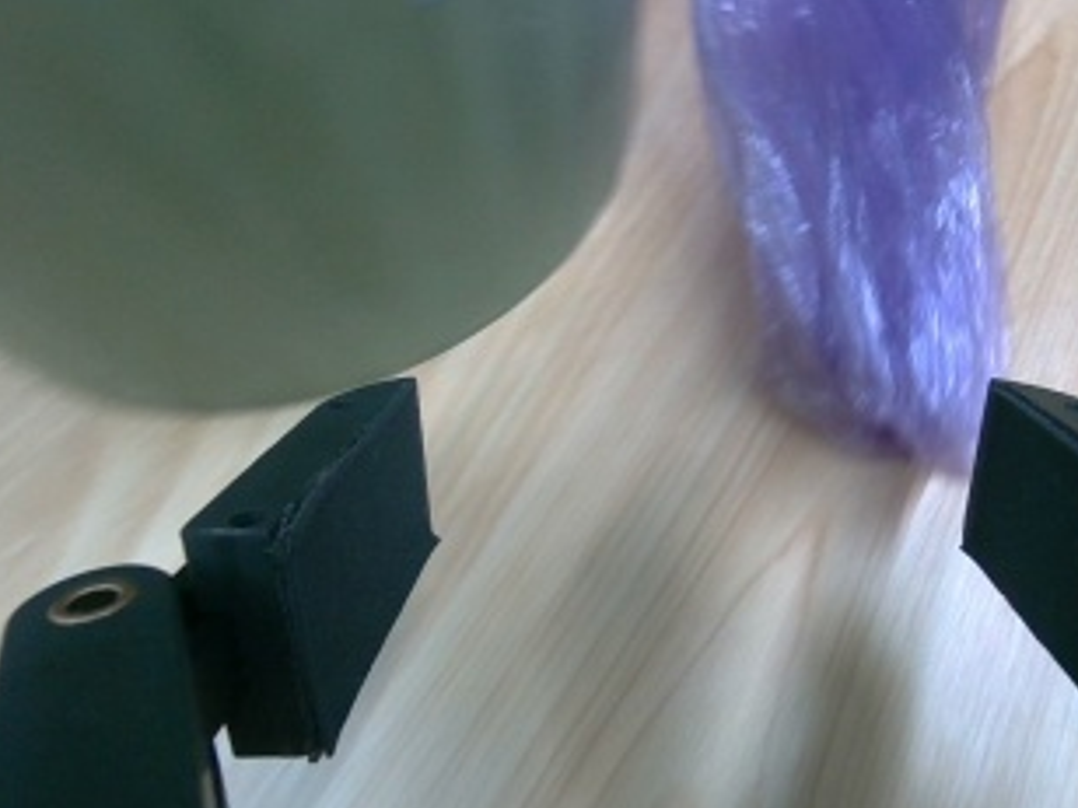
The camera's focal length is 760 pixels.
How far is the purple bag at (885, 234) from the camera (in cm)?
14.9
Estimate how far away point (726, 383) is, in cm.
14.5
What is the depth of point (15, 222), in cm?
10.0
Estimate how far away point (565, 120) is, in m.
0.136
